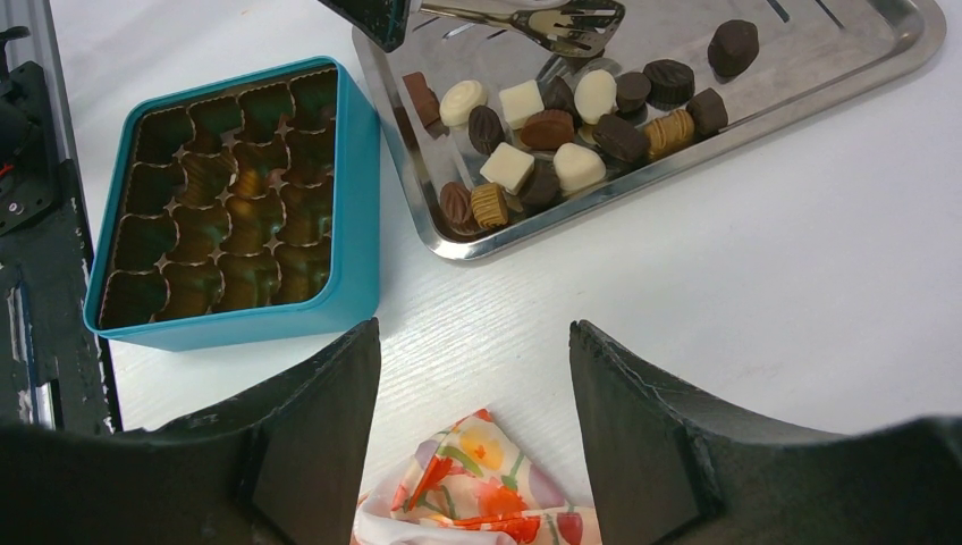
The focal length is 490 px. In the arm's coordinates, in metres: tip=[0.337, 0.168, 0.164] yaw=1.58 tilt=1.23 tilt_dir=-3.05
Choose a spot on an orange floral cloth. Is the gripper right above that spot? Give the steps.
Orange floral cloth: pixel (475, 487)
Going straight down, the gripper lands at: (531, 387)
Error right in the image ≈ -0.031 m
Error up in the image ≈ -0.056 m
Image right, in the arm's axes = (cos(yaw), sin(yaw)) = (cos(1.58), sin(1.58)) = (-0.009, 1.000)
Image up, in the arm's axes = (-sin(yaw), cos(yaw)) = (-1.000, -0.009)
Move = error right × image right + error up × image up = -0.031 × (-0.009, 1.000) + (-0.056) × (-1.000, -0.009) = (0.056, -0.030) m
Target = tip + move = (0.337, 0.168) + (0.056, -0.030) = (0.393, 0.138) m
Length of the move = √(0.056² + (-0.030)²) = 0.064 m
Lined up (within 0.02 m)? 0.064 ≥ 0.02, so no
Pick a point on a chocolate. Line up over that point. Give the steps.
Chocolate: pixel (733, 48)
Going straight down, the gripper lands at: (531, 387)
Error right in the image ≈ 0.140 m
Error up in the image ≈ 0.209 m
Image right, in the arm's axes = (cos(yaw), sin(yaw)) = (cos(1.58), sin(1.58)) = (-0.009, 1.000)
Image up, in the arm's axes = (-sin(yaw), cos(yaw)) = (-1.000, -0.009)
Move = error right × image right + error up × image up = 0.140 × (-0.009, 1.000) + 0.209 × (-1.000, -0.009) = (-0.210, 0.138) m
Target = tip + move = (0.337, 0.168) + (-0.210, 0.138) = (0.127, 0.306) m
Length of the move = √((-0.210)² + 0.138²) = 0.251 m
Lined up already (within 0.02 m)? 0.251 ≥ 0.02, so no
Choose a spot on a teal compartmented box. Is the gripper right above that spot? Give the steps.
Teal compartmented box: pixel (235, 261)
Going straight down, the gripper lands at: (531, 387)
Error right in the image ≈ -0.189 m
Error up in the image ≈ 0.080 m
Image right, in the arm's axes = (cos(yaw), sin(yaw)) = (cos(1.58), sin(1.58)) = (-0.009, 1.000)
Image up, in the arm's axes = (-sin(yaw), cos(yaw)) = (-1.000, -0.009)
Move = error right × image right + error up × image up = -0.189 × (-0.009, 1.000) + 0.080 × (-1.000, -0.009) = (-0.078, -0.190) m
Target = tip + move = (0.337, 0.168) + (-0.078, -0.190) = (0.259, -0.022) m
Length of the move = √((-0.078)² + (-0.190)²) = 0.205 m
Lined up (within 0.02 m)? 0.205 ≥ 0.02, so no
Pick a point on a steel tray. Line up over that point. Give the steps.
Steel tray: pixel (840, 44)
Going straight down, the gripper lands at: (531, 387)
Error right in the image ≈ 0.207 m
Error up in the image ≈ 0.211 m
Image right, in the arm's axes = (cos(yaw), sin(yaw)) = (cos(1.58), sin(1.58)) = (-0.009, 1.000)
Image up, in the arm's axes = (-sin(yaw), cos(yaw)) = (-1.000, -0.009)
Move = error right × image right + error up × image up = 0.207 × (-0.009, 1.000) + 0.211 × (-1.000, -0.009) = (-0.213, 0.205) m
Target = tip + move = (0.337, 0.168) + (-0.213, 0.205) = (0.124, 0.373) m
Length of the move = √((-0.213)² + 0.205²) = 0.296 m
Lined up already (within 0.02 m)? 0.296 ≥ 0.02, so no
